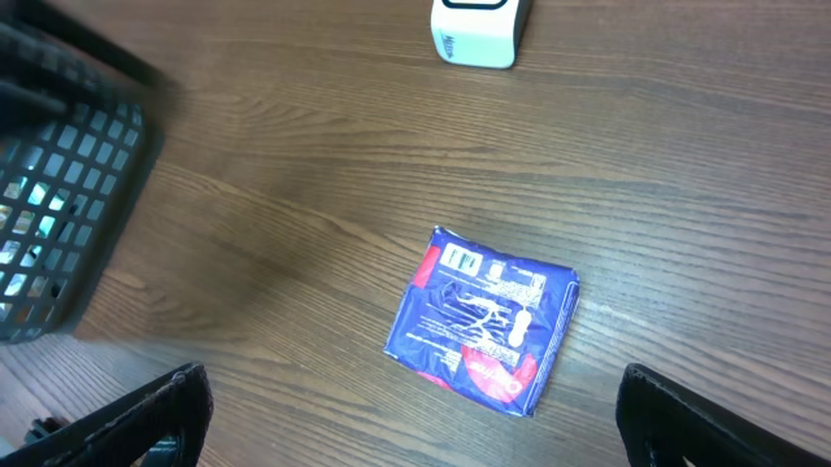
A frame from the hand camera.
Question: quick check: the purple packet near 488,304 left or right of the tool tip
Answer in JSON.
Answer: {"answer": "right"}

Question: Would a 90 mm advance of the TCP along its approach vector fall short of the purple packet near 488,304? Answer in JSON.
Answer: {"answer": true}

